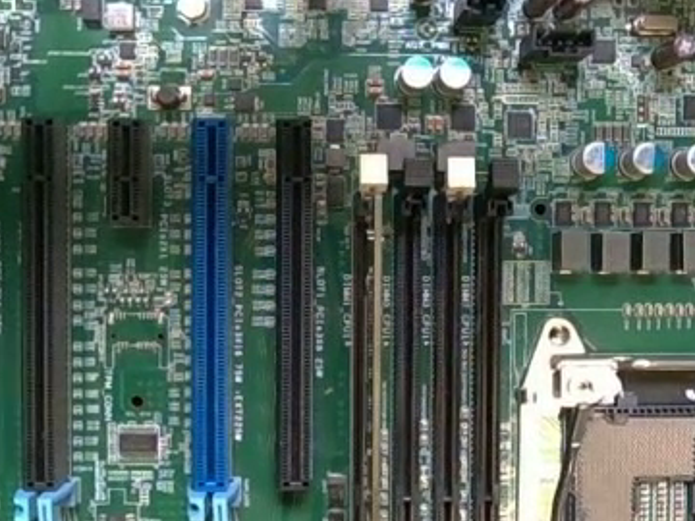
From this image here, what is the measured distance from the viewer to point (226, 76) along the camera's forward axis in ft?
0.632

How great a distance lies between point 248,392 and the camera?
191 mm

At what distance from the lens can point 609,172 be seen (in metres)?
0.199

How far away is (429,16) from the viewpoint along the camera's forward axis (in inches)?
7.74

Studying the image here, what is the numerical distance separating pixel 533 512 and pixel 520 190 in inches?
3.27

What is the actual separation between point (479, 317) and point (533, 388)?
0.92 inches

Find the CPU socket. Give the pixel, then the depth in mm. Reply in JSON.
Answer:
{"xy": [665, 506], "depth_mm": 197}

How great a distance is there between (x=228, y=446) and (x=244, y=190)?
6.4 centimetres

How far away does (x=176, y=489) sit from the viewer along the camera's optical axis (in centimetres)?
19.0

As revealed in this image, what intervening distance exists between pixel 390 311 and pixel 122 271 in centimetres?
6.8

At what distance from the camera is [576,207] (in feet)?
0.651

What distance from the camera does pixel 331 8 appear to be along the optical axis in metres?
0.195

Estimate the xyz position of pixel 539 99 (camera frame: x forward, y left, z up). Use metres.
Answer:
(0.199, -0.049, 0.041)

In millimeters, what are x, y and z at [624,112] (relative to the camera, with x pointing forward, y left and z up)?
(200, -72, 38)

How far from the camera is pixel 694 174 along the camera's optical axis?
0.639ft
